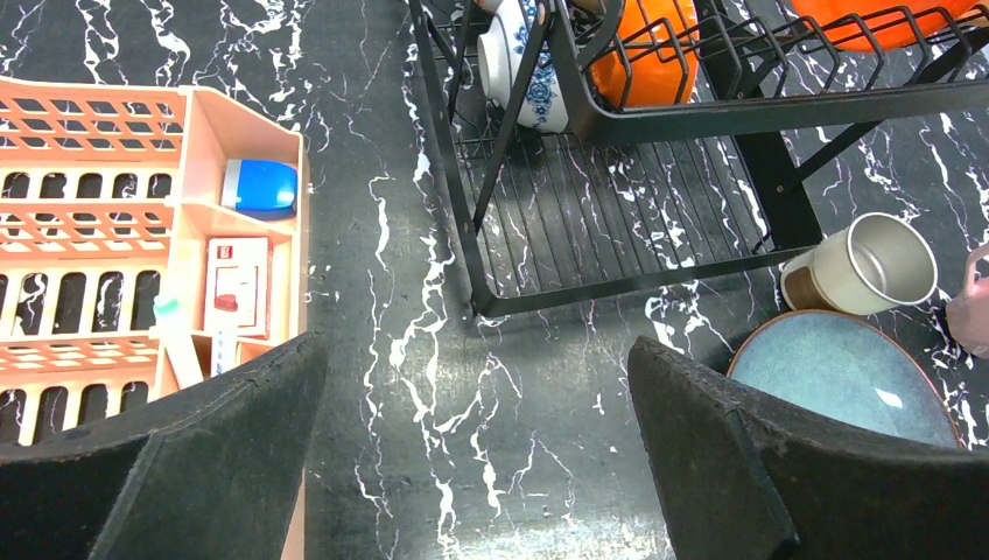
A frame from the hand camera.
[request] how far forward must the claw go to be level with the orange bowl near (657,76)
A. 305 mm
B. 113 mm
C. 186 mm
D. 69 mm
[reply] A.
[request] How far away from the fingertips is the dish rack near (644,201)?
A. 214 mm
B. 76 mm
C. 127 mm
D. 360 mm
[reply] D.
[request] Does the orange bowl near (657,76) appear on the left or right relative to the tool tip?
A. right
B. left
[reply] A.
